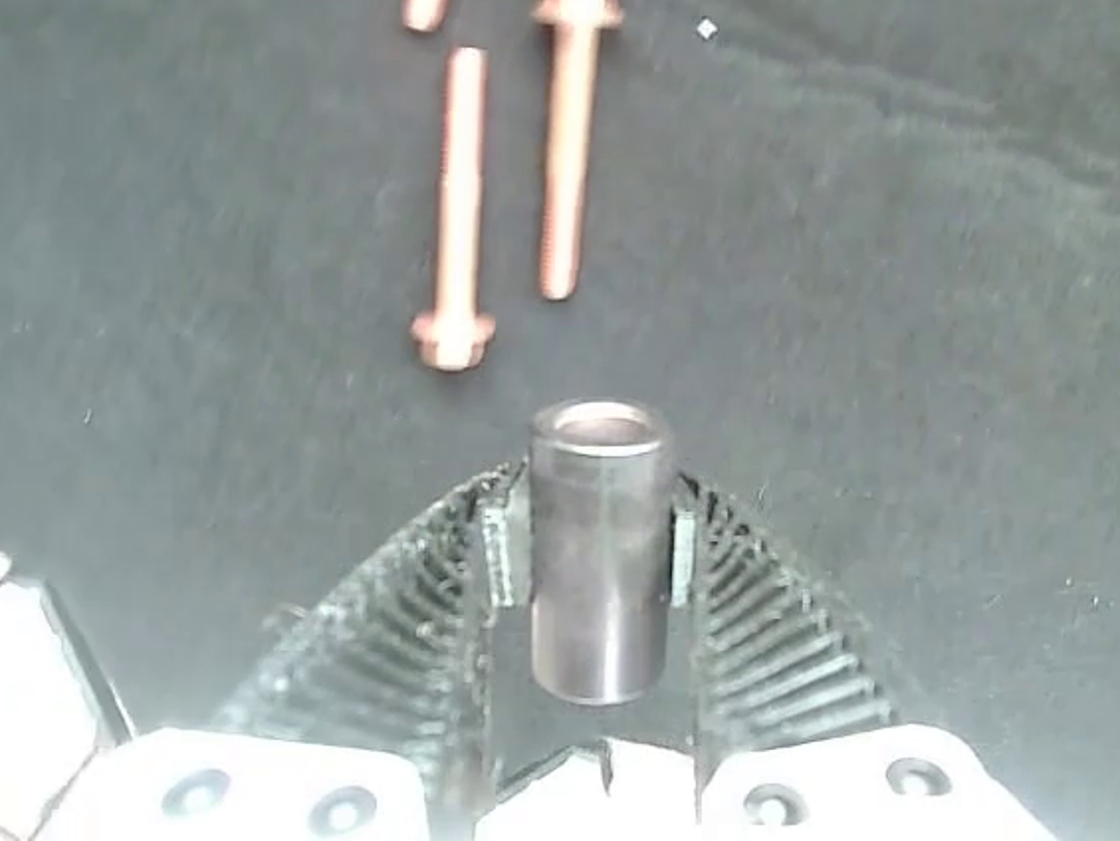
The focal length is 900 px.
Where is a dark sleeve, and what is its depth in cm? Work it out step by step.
Location: (605, 584)
Edges: (603, 401), (603, 705)
Size in pixels = 705 - 401 = 304 px
Real size ≈ 4.1 cm
Depth = focal length × real size / size in pixels = 900 × 4.1 / 304 = 12.1 cm
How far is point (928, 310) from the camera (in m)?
0.240
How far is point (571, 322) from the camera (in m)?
0.243
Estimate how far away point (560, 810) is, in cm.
28.4
